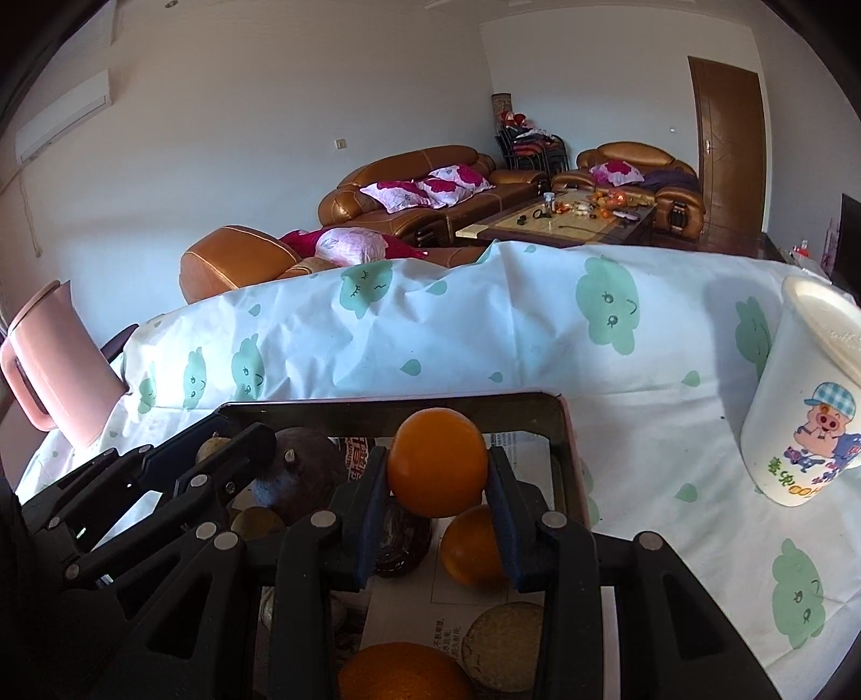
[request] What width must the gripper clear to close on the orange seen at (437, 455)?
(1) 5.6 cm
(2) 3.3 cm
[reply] (2)
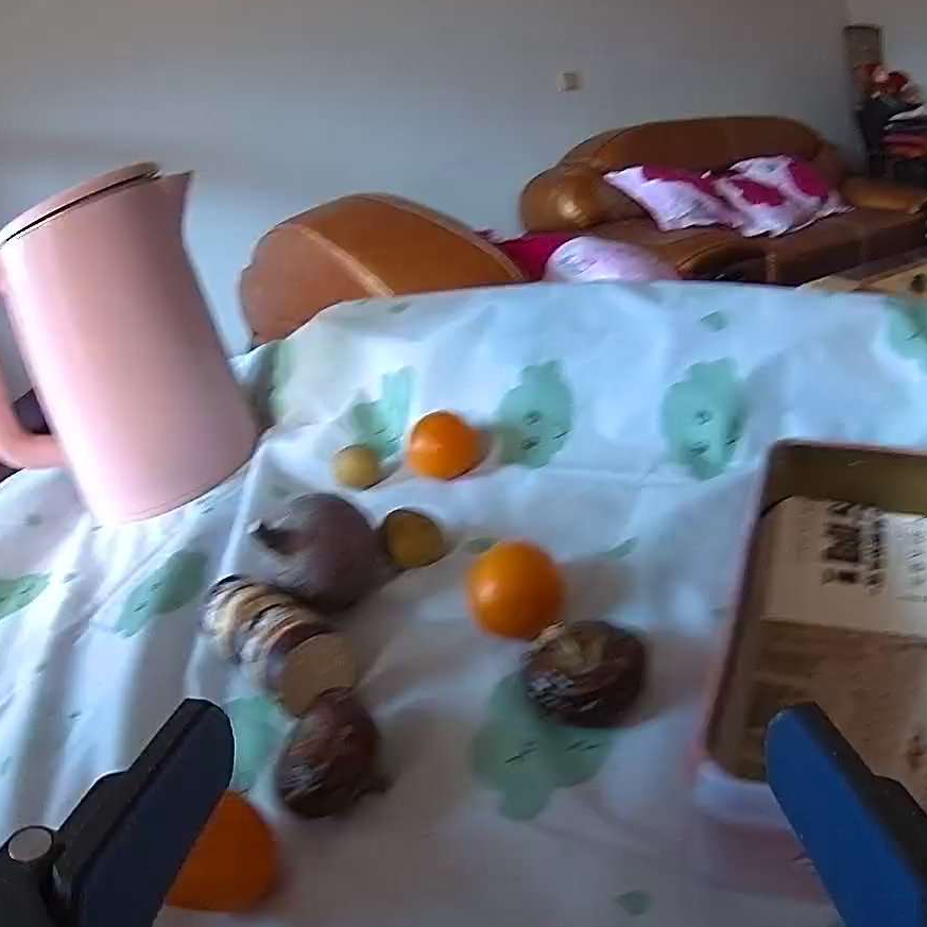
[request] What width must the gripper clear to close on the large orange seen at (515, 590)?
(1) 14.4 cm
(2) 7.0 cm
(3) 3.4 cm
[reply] (3)
